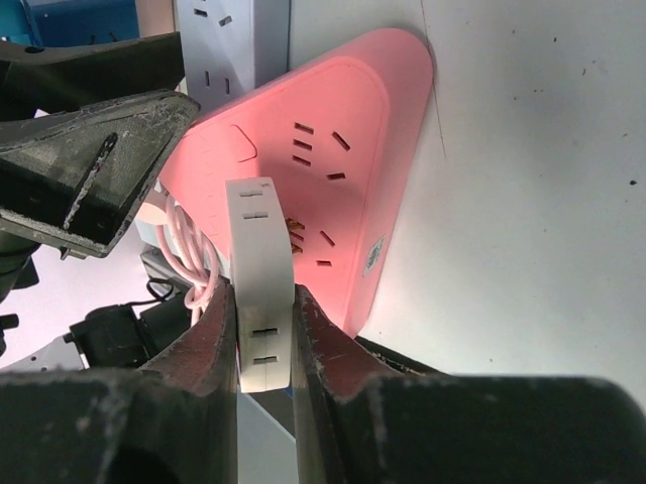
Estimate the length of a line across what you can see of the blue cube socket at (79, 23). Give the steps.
True span ~ 6.1 cm
Edge pixels: (29, 23), (137, 23)
Span in pixels = 137 - 29 = 108 px
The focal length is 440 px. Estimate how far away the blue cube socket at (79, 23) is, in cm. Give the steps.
Depth = focal length * true span / span in pixels = 440 * 6.1 / 108 = 24.9 cm
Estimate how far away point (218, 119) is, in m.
0.162
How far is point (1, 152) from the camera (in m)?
0.162
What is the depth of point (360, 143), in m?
0.131
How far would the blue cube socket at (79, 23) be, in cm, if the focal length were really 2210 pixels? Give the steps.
Depth = focal length * true span / span in pixels = 2210 * 6.1 / 108 = 124.8 cm
